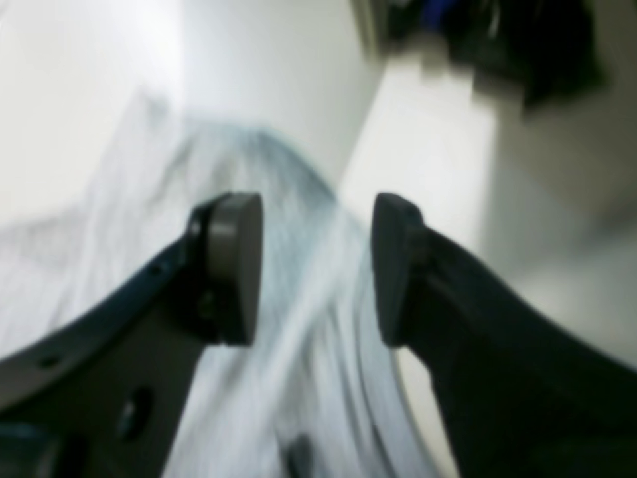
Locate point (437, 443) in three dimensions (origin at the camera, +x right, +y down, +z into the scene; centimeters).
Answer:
(6.8, 11.7, 20.9)

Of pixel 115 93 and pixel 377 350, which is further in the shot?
pixel 115 93

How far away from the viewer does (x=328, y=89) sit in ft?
0.967

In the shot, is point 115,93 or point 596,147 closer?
point 596,147

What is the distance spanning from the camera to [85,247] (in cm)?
32.2

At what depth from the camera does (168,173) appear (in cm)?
31.8

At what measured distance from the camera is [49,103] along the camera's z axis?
39.5 centimetres

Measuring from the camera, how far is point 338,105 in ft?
0.945

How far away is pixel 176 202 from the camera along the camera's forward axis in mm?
307

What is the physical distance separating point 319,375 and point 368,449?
0.168 feet

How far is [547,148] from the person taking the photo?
0.237 meters

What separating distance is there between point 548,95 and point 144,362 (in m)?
0.284

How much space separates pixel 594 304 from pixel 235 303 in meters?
0.211

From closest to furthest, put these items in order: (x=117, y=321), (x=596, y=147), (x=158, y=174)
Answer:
(x=117, y=321) → (x=596, y=147) → (x=158, y=174)

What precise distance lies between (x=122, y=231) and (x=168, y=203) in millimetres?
50

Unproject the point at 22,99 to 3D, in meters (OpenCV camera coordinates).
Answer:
(-0.342, -0.161, 0.412)

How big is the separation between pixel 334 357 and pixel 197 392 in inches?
4.04

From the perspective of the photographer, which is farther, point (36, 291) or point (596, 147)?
point (36, 291)

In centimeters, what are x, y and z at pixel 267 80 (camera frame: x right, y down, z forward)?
(-4.5, -13.7, 31.5)

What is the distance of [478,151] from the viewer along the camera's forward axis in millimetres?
248

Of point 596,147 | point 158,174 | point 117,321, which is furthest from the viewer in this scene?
point 158,174

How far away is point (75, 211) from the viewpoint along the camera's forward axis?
33.8 centimetres

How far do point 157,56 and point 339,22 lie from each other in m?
0.189
